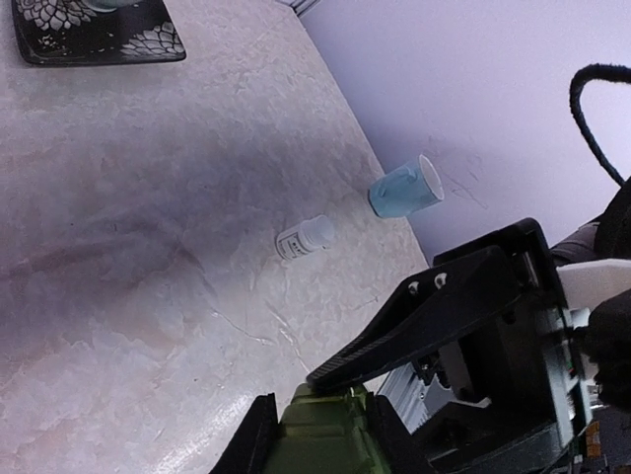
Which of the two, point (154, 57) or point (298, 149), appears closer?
point (154, 57)

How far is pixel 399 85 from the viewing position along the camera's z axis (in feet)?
2.272

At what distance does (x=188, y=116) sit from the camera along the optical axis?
345mm

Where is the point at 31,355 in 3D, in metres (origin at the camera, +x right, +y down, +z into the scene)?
(-0.186, 0.076, 0.164)

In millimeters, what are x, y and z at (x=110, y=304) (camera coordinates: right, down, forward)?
(-152, 49, 223)

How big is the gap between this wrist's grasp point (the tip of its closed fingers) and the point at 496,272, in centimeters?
7.5

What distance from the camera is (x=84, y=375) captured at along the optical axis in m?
0.188

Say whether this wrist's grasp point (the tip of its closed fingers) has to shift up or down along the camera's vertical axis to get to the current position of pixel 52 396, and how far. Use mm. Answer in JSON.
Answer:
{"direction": "down", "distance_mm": 53}

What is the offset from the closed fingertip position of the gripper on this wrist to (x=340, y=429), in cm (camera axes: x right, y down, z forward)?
(0.4, -0.5, -1.9)

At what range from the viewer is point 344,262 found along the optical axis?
0.468m

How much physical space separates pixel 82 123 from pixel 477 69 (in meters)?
0.678

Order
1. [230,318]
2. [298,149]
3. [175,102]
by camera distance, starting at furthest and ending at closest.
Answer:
[298,149] > [175,102] > [230,318]

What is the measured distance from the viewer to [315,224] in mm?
353

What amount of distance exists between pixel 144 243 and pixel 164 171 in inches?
3.01

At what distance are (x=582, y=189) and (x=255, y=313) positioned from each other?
65.0cm

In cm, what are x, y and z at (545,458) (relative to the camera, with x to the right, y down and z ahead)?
(8.8, 8.5, 9.4)

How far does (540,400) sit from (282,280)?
0.955 ft

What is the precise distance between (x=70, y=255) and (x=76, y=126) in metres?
0.115

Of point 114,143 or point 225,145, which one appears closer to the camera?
point 114,143

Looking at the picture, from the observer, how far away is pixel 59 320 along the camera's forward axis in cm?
18.9

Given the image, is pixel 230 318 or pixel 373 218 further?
pixel 373 218

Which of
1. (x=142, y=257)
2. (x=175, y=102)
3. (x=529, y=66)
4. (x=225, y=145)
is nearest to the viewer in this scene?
(x=142, y=257)

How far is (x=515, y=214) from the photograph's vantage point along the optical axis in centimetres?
64.3

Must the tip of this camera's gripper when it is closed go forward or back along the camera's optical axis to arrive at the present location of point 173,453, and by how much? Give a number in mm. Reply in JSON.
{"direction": "forward", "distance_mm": 118}

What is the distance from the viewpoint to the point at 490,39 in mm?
561

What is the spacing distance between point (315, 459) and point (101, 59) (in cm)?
36.2

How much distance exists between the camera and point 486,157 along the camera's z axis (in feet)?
2.112
